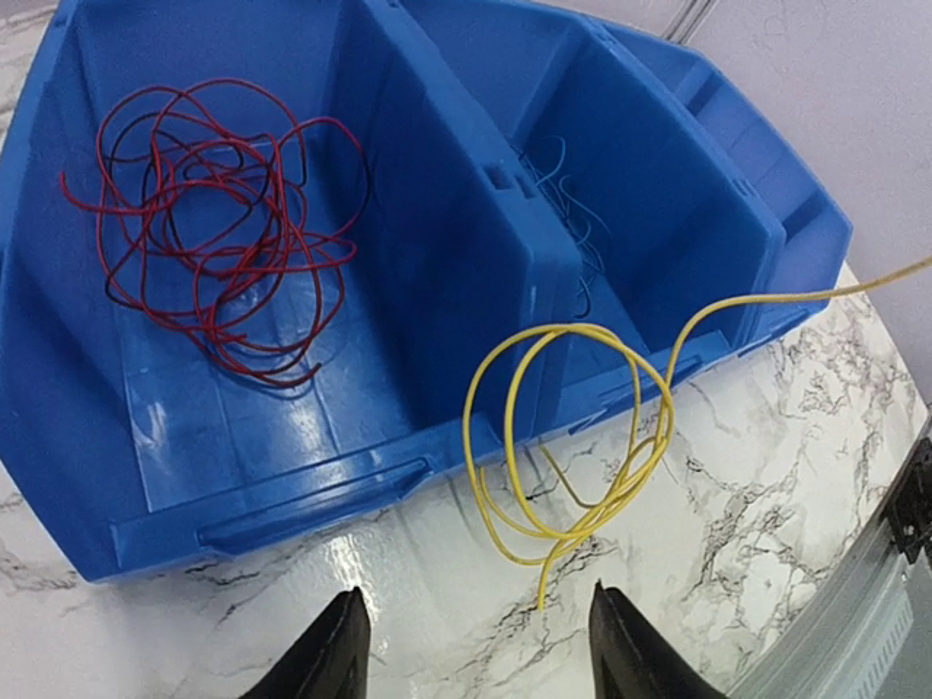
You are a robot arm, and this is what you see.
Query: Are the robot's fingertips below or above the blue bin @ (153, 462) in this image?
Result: Below.
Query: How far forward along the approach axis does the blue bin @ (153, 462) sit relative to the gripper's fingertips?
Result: Approx. 0.07m.
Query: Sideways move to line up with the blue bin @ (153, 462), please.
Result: 0.13m left.
